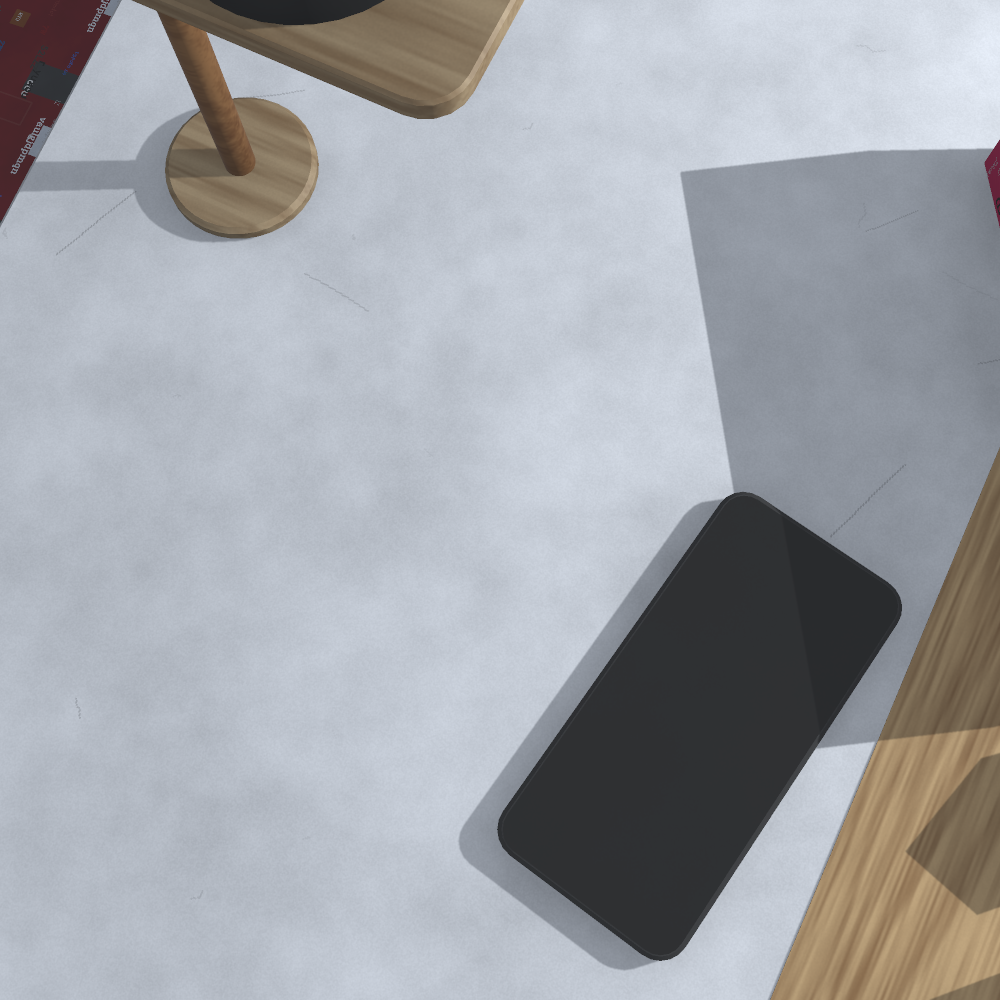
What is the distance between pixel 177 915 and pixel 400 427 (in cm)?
19.5

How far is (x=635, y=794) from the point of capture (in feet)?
1.49

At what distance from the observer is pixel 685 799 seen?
45.3 cm

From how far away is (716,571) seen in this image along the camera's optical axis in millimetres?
474

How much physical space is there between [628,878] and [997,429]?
220 millimetres

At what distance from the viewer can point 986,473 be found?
0.49m

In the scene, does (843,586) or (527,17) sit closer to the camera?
(843,586)

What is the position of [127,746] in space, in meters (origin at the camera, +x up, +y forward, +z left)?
(-0.089, 0.470, 0.135)

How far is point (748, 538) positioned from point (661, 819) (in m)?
0.11

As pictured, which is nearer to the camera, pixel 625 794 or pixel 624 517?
pixel 625 794

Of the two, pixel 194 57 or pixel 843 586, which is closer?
pixel 194 57

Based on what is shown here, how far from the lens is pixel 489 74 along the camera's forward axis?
54.0 centimetres

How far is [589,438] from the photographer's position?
1.631ft

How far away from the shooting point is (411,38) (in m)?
0.32

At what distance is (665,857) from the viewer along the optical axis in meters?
0.45

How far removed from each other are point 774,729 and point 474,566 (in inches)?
4.87

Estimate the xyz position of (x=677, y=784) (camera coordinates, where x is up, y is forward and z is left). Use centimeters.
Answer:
(-10.0, 45.5, -6.2)
